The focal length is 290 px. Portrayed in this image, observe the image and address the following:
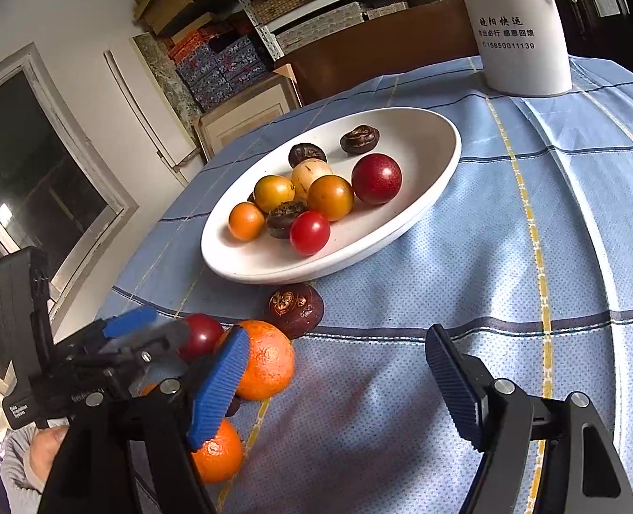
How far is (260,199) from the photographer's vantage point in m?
0.256

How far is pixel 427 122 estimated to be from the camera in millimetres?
245

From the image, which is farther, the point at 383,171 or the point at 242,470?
the point at 383,171

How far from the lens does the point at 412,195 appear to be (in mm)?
210

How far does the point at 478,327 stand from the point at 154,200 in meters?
1.493

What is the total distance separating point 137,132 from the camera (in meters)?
1.150

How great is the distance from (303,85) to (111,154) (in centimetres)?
96.2

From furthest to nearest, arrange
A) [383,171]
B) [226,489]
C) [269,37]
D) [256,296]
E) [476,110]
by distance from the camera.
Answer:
[269,37]
[476,110]
[256,296]
[383,171]
[226,489]

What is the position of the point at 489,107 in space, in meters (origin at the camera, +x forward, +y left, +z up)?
(0.271, -0.210, 0.185)

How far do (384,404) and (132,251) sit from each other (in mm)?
1372

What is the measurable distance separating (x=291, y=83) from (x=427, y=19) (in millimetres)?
628

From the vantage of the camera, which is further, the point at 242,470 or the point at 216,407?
the point at 242,470

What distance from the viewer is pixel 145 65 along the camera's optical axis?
1.084 metres

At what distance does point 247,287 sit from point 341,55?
44.50 inches

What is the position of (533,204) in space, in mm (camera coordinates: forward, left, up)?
(157, -151, 36)

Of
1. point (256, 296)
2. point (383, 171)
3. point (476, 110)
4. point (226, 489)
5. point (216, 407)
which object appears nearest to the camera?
point (216, 407)

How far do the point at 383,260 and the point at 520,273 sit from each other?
3.58 inches

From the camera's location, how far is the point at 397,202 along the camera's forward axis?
214mm

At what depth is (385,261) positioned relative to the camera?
0.189 meters

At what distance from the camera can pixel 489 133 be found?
0.235 metres

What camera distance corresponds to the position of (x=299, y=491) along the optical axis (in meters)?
0.110

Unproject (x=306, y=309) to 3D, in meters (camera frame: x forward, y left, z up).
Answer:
(0.173, 0.006, -0.032)
